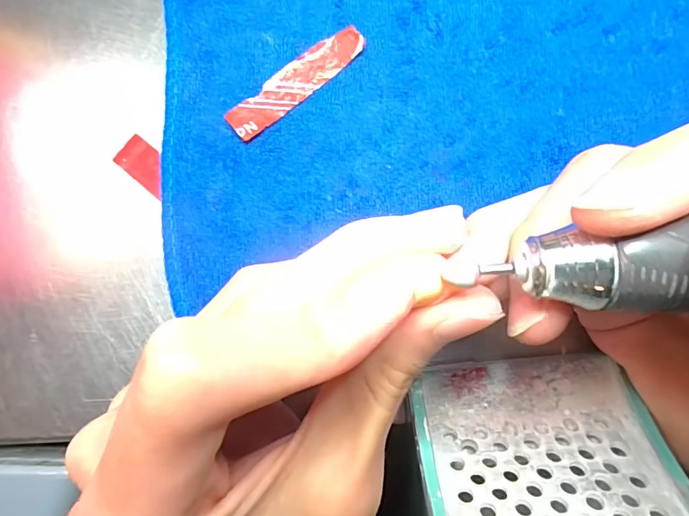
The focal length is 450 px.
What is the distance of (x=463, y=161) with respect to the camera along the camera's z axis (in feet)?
0.549

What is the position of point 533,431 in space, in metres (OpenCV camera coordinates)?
(0.061, 0.056, 0.146)

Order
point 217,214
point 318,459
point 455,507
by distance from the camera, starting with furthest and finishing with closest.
1. point 217,214
2. point 455,507
3. point 318,459

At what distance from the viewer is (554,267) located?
0.084 metres

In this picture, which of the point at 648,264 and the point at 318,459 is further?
the point at 318,459

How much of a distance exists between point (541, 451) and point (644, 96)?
13.4cm

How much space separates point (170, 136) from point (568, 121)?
0.150 metres

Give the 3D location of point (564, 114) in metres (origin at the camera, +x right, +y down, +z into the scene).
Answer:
(0.082, -0.054, 0.169)

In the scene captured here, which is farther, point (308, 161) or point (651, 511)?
point (308, 161)

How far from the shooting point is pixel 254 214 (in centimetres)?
16.8

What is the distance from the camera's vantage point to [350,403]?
0.106 m

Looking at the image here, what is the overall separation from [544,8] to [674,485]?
0.167m

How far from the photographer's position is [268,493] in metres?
0.106

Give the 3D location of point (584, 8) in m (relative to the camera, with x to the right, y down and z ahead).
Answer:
(0.092, -0.096, 0.173)

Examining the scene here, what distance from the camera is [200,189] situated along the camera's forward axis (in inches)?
6.63

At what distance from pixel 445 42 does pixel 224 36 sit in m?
0.086

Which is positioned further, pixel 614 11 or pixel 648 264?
pixel 614 11

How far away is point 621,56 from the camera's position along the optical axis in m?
0.171

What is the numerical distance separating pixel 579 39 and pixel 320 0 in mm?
101

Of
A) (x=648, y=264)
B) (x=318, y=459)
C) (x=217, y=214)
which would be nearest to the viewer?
(x=648, y=264)

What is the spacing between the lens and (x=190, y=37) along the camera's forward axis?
17.5 cm

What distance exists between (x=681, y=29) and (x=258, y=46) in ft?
0.528

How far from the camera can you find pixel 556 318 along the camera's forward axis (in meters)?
0.094
